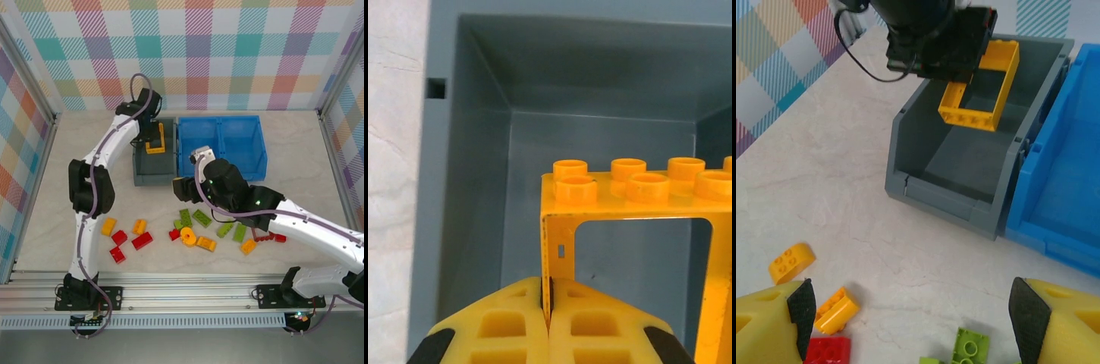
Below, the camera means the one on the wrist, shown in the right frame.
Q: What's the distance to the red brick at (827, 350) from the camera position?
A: 32.4 centimeters
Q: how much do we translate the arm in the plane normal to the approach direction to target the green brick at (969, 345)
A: 6.1 centimeters right and 20.2 centimeters down
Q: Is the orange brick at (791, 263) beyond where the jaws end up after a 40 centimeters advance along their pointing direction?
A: no
